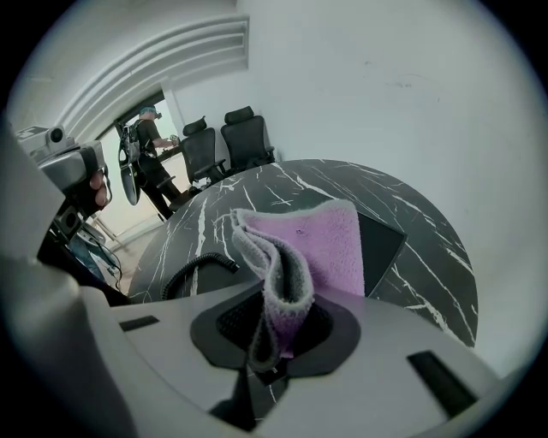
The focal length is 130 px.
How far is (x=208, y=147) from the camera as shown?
1.152 metres

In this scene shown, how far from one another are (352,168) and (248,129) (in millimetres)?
1288

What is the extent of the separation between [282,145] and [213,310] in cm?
117.6

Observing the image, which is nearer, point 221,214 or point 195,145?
point 221,214

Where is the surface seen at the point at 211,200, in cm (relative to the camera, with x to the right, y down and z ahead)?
(-22.3, -7.6, 39.5)

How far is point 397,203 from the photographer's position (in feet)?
0.761

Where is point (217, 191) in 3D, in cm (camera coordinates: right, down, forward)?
(-22.0, -11.8, 43.8)

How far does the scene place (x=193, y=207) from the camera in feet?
1.282

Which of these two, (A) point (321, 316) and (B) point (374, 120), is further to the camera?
(B) point (374, 120)

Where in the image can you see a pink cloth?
(312, 244)

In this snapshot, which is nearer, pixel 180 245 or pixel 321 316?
pixel 321 316

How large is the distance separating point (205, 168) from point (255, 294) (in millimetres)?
1268

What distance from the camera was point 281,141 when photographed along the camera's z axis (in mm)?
984

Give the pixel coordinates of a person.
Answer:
[150, 138]

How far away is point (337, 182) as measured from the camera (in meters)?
0.331

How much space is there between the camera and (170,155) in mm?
1408

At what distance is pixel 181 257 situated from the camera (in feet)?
0.776

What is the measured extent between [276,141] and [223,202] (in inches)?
39.52

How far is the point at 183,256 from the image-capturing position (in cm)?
23.9

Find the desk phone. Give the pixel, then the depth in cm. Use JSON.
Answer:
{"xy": [384, 244], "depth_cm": 17.6}
